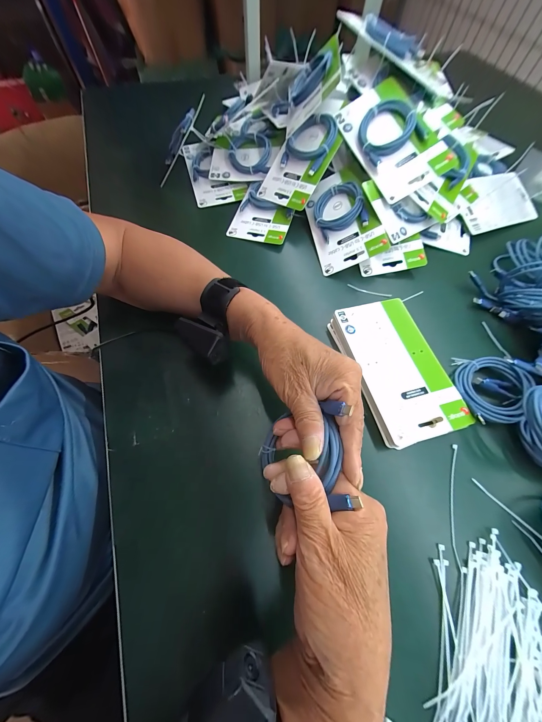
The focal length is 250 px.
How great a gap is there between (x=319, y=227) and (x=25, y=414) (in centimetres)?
43.6

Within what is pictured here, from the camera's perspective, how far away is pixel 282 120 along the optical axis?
467 mm

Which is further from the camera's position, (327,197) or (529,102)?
(529,102)

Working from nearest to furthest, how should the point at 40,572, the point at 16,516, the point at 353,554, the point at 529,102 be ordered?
the point at 353,554, the point at 16,516, the point at 40,572, the point at 529,102

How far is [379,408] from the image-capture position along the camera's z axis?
283 millimetres

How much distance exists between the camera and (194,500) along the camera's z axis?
25.2 cm

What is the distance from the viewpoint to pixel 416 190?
36.1 centimetres

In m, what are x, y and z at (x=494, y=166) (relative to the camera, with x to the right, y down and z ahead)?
(0.453, -0.394, 0.508)

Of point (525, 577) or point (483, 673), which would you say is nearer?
point (483, 673)

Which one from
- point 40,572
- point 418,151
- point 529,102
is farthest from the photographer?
point 529,102

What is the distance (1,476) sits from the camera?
0.182 m

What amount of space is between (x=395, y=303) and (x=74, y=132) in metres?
1.421

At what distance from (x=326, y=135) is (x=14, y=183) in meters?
0.410

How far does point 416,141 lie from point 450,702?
0.598 metres

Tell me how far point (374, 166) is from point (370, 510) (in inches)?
17.57

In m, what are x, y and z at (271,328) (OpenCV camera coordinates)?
(0.000, -0.031, 0.234)

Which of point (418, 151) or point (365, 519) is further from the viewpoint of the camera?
point (418, 151)

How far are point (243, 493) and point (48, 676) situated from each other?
0.308m

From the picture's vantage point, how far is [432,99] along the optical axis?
392 mm

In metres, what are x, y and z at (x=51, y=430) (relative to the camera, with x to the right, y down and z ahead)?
(-0.194, 0.062, 0.221)

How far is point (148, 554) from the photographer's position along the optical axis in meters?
0.231

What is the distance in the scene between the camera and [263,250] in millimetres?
430

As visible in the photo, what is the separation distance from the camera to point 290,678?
15.8 cm
